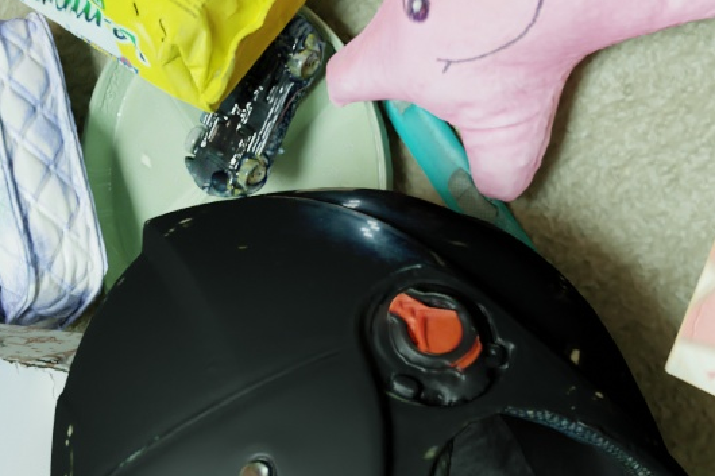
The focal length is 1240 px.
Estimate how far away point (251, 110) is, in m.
0.636
